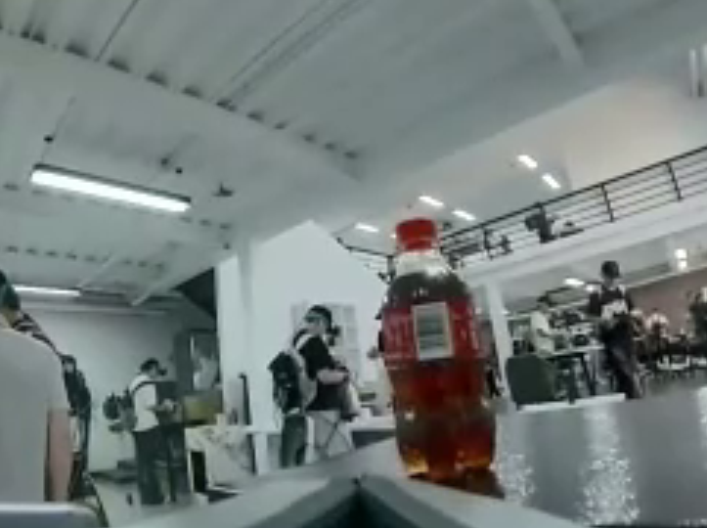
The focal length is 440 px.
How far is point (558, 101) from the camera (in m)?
2.529
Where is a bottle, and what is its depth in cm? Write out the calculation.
Position in the image: (429, 327)
Edge pixels: (384, 358), (480, 344)
Size in pixels = sqrt((480 - 384)^2 + (358 - 344)^2) = 97 px
Real size: about 5.8 cm
Distance from the camera = focal length * real size / size in pixels = 440 * 5.8 / 97 = 26.3 cm
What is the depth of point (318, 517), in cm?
8.8
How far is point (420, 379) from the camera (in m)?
0.248
